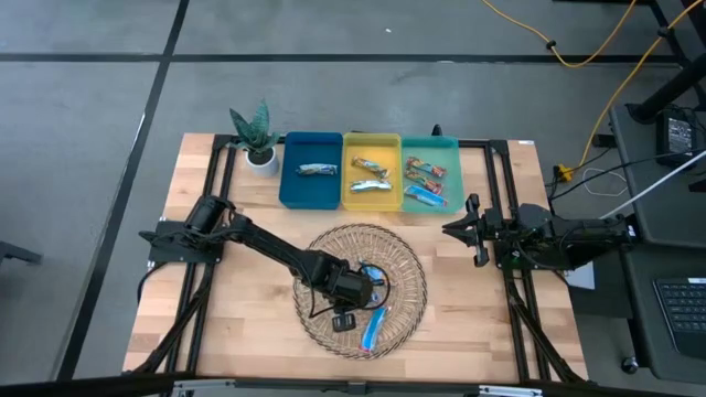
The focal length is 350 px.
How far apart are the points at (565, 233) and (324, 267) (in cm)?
59.3
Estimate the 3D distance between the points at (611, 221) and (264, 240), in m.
0.841
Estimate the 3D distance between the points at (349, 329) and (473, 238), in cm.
36.7
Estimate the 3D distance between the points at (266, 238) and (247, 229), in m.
0.041
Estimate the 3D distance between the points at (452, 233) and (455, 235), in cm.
1.2
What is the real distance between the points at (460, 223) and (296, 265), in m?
0.423
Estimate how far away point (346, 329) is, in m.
0.827
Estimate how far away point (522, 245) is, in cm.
91.3
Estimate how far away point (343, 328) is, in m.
0.828
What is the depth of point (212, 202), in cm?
71.0
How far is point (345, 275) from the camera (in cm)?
78.1
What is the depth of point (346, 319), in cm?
83.6
